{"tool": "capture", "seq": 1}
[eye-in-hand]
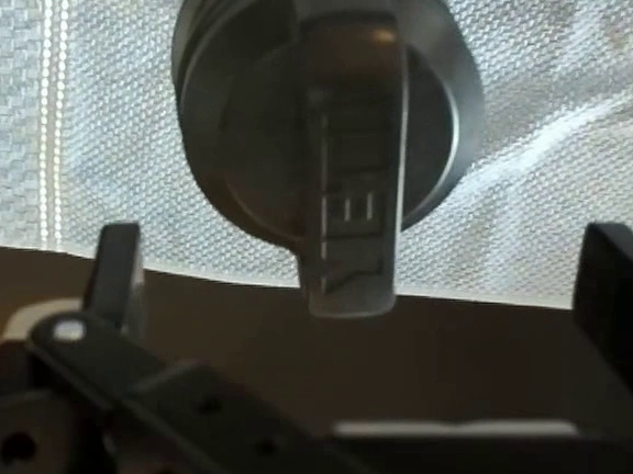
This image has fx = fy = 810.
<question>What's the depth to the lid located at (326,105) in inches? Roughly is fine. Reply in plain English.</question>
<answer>The lid located at (326,105) sits about 6 inches away.</answer>
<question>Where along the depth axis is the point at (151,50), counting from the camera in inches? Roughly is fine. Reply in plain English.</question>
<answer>17 inches.</answer>
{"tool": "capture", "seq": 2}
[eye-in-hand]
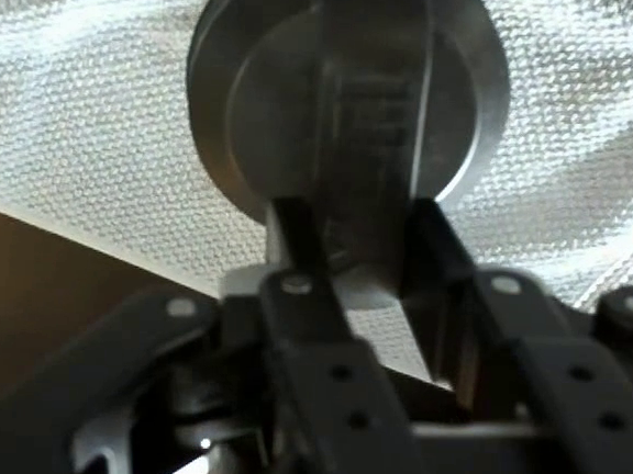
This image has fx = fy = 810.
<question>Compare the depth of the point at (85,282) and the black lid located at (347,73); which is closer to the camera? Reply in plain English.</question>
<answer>Looks like the black lid located at (347,73).</answer>
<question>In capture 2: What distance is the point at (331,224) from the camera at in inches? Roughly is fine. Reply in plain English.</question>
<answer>The depth is 6 inches.</answer>
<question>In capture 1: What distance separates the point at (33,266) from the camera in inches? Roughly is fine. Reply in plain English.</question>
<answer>Depth: 19 inches.</answer>
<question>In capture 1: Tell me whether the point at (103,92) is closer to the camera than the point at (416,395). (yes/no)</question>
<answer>Yes.</answer>
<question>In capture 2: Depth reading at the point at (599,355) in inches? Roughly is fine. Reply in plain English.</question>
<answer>It's 4 inches away.</answer>
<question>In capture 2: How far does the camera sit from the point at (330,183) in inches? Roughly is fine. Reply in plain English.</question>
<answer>I'd estimate 6 inches.</answer>
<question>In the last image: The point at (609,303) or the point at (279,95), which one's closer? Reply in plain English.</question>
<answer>Looks like the point at (609,303).</answer>
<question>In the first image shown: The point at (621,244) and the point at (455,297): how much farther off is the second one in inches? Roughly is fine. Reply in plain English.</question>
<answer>Estimated 14 inches.</answer>
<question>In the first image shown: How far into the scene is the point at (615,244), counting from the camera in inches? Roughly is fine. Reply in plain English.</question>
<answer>The depth is 6 inches.</answer>
